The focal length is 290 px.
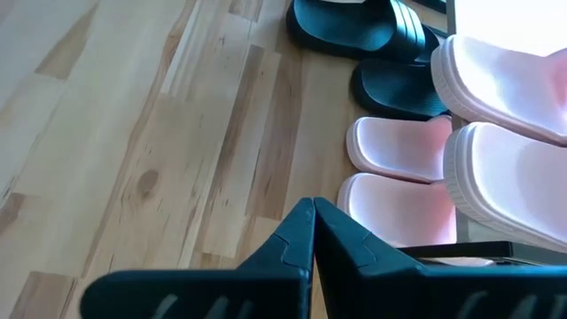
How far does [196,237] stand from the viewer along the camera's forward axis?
30.3cm

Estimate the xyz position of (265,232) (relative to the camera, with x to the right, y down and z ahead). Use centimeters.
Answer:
(-2.7, 8.2, 32.5)

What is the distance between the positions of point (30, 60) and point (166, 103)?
0.145m

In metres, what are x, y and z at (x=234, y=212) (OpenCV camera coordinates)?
(-0.061, 0.058, 0.322)

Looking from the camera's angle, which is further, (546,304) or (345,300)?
(345,300)

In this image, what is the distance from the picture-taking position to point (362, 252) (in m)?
0.065

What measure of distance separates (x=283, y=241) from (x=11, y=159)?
0.337 m

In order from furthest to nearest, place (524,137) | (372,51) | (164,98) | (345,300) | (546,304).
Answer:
1. (372,51)
2. (164,98)
3. (524,137)
4. (345,300)
5. (546,304)

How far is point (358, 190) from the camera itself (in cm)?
34.3

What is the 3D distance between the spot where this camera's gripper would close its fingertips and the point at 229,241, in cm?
22.7

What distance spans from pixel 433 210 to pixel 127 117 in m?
0.388

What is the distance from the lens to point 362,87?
15.73 inches

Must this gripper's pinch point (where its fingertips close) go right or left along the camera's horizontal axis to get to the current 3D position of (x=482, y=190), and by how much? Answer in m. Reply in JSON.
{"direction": "right", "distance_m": 0.132}

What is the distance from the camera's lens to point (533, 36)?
0.333 m

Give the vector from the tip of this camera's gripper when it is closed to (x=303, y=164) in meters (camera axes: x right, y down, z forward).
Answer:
(0.008, -0.014, 0.255)

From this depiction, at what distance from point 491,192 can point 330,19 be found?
1.085 feet

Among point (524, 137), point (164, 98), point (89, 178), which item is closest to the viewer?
point (524, 137)

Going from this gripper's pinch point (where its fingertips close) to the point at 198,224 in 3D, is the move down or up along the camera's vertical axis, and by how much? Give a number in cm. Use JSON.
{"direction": "down", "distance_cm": 5.0}

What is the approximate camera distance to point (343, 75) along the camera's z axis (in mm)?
427

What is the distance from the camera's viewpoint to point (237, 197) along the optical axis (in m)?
0.328

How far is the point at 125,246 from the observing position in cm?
28.1

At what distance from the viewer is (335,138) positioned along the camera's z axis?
0.390 meters

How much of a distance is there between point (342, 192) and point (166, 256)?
0.207 metres

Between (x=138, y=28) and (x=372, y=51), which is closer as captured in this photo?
(x=138, y=28)

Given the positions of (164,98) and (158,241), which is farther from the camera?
(164,98)

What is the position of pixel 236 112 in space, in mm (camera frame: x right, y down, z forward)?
(-66, -61, 359)
